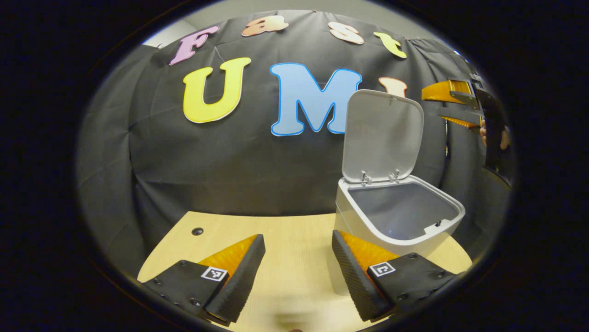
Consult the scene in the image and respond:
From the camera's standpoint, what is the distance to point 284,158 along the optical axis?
57.0 centimetres

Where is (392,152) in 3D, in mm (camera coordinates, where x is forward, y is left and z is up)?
(274, -220, 43)

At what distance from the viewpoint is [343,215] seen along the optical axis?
27.0cm

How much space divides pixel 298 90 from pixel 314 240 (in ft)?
2.13

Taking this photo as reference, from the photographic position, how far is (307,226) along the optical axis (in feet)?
1.95

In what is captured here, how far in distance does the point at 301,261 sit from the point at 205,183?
0.53 m

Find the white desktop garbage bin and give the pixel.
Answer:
(395, 216)

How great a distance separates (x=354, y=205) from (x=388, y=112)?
219 millimetres

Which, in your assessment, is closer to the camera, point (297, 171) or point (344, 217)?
point (344, 217)

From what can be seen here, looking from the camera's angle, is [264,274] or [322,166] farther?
[322,166]

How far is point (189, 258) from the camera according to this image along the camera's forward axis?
1.117ft

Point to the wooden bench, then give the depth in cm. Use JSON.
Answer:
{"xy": [294, 240], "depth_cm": 51.0}

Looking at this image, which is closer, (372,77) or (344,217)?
(344,217)

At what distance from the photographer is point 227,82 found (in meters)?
0.45

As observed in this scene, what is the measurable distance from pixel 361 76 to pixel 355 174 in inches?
20.97

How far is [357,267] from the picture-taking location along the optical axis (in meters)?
0.07

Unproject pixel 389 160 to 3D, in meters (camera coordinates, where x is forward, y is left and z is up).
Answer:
(0.283, -0.217, 0.024)

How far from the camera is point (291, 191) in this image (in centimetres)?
62.0

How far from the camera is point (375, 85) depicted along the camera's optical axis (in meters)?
0.49
